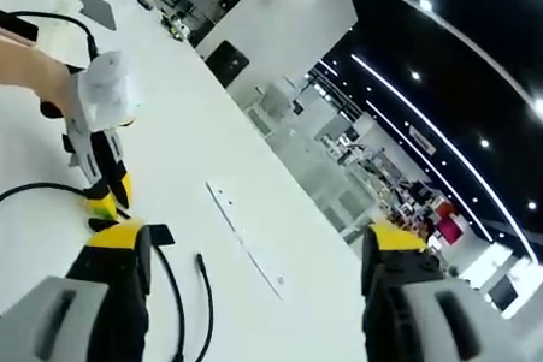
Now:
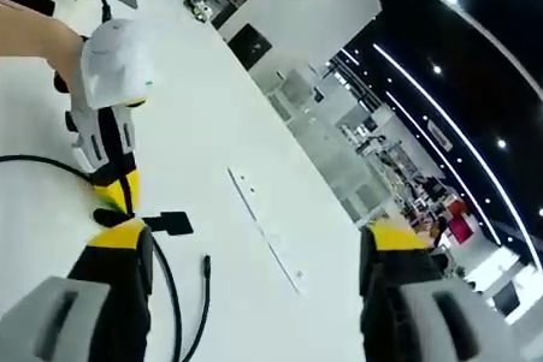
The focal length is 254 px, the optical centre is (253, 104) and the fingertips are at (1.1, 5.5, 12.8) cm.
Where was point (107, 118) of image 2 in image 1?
[98, 134]
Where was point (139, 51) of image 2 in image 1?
[129, 79]
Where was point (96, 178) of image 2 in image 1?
[92, 193]
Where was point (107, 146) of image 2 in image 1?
[99, 162]
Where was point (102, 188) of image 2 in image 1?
[97, 201]
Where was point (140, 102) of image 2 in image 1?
[130, 122]
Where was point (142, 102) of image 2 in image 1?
[132, 122]
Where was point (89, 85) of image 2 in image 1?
[89, 113]
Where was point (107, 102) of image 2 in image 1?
[106, 126]
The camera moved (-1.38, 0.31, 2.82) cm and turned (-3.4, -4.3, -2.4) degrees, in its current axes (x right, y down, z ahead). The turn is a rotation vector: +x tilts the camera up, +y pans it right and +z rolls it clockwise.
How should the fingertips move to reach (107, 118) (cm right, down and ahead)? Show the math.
Match in image 1: (98, 134)
Lens distortion: too large to triangulate
Depth ≈ 23.5 cm
Right of the camera ≈ -15.3 cm
Down from the camera ≈ 1.4 cm
From the fingertips = (right, down, depth) - fingertips = (-15.3, 1.4, 23.5) - (1.1, 5.5, 12.8) = (-16.4, -4.1, 10.7) cm
If I closed now, would that point be between the fingertips? no
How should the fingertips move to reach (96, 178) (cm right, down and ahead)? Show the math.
Match in image 1: (92, 193)
Lens distortion: too large to triangulate
Depth ≈ 21.2 cm
Right of the camera ≈ -15.7 cm
Down from the camera ≈ 7.4 cm
From the fingertips = (right, down, depth) - fingertips = (-15.7, 7.4, 21.2) - (1.1, 5.5, 12.8) = (-16.8, 1.9, 8.4) cm
If I closed now, would that point be between the fingertips? no
